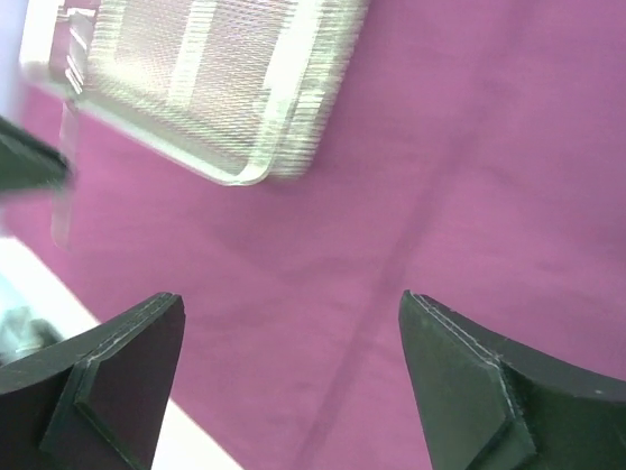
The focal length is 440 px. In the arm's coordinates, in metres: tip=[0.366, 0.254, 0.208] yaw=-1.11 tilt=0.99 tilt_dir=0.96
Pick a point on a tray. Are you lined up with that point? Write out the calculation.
Tray: pixel (204, 63)
Where the gripper would land if it went straight down: (450, 257)
Error right in the image ~ -0.234 m
Error up in the image ~ 0.177 m
Image right, in the arm's axes = (cos(yaw), sin(yaw)) = (cos(-1.11), sin(-1.11)) = (0.445, -0.896)
Image up, in the arm's axes = (-sin(yaw), cos(yaw)) = (0.896, 0.445)
Move = error right * image right + error up * image up = -0.234 * (0.445, -0.896) + 0.177 * (0.896, 0.445) = (0.054, 0.288) m
Goal = tip + move = (0.366, 0.254) + (0.054, 0.288) = (0.420, 0.542) m
Distance to move = sqrt(0.054**2 + 0.288**2) = 0.293 m
Lined up (within 0.02 m)? 0.293 >= 0.02, so no
